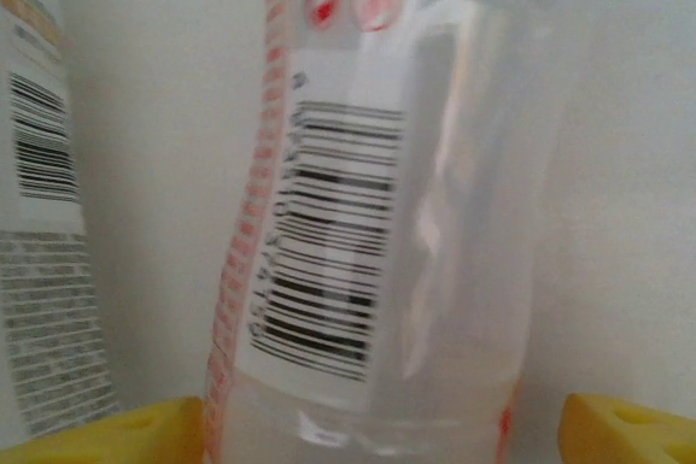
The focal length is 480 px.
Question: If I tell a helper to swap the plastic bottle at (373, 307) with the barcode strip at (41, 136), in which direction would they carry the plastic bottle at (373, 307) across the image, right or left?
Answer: Left

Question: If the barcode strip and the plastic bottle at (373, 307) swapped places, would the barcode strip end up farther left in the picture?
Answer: No

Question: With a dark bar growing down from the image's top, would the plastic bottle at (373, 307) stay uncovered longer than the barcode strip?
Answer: Yes

